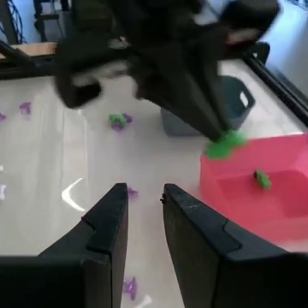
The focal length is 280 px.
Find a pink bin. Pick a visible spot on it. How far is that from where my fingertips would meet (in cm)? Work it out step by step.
Where the fingertips would meet: pixel (152, 200), depth ≈ 10.9 cm
Pink bin: pixel (298, 192), depth ≈ 39.4 cm
Forward = object depth - fingertip depth = 39.4 - 10.9 = 28.5 cm
Right of the fingertips ≈ 23.6 cm
Down from the fingertips ≈ 3.9 cm
Straight-line distance = sqrt(forward^2 + right^2 + down^2) = sqrt(28.5^2 + 23.6^2 + 3.9^2) = 37.2 cm
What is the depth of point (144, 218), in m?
0.370
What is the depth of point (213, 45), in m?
0.203
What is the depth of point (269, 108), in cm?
53.8
